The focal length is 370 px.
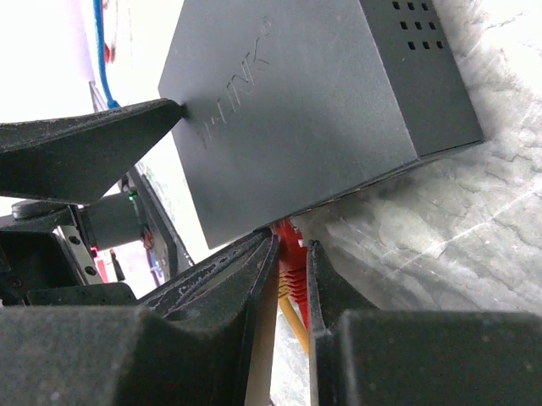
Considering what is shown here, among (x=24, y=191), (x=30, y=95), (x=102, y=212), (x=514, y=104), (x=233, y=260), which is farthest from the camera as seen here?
(x=30, y=95)

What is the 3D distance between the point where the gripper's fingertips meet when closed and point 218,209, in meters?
0.049

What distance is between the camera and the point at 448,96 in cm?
8.0

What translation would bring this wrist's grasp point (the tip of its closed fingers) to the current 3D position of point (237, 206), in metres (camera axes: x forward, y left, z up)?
(0.010, 0.023, 0.016)

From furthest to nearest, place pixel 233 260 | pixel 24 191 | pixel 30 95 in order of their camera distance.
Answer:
pixel 30 95, pixel 24 191, pixel 233 260

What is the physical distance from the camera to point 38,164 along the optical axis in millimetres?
169

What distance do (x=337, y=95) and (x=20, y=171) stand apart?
0.146 m

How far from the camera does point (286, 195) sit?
12.0 centimetres

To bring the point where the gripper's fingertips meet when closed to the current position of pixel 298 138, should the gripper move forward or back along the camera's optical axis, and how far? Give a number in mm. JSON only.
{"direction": "back", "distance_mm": 43}

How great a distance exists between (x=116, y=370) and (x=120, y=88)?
46.3 cm

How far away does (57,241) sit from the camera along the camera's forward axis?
7.83 inches

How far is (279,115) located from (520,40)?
0.213 ft

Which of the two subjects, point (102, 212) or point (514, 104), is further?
point (102, 212)

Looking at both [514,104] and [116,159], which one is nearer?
[514,104]

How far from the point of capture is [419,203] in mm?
106

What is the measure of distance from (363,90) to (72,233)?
18.2 cm

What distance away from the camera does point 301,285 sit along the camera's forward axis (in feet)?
0.478

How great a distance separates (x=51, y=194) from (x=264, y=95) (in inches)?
5.05

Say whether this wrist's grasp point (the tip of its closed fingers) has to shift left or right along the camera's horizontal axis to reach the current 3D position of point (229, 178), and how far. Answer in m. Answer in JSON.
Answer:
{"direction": "left", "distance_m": 0.027}

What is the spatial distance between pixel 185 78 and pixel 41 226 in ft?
0.908

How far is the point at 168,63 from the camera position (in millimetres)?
188

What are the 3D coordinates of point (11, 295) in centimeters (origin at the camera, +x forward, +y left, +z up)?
(16.7, 11.0, -3.9)

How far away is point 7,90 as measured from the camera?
589 millimetres

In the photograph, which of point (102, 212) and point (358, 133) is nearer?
point (358, 133)

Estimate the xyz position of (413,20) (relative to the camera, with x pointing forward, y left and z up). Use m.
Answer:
(0.081, -0.033, 0.042)

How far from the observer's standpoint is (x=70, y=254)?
19.8cm

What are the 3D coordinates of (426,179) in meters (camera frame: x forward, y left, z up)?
(0.101, -0.045, 0.007)
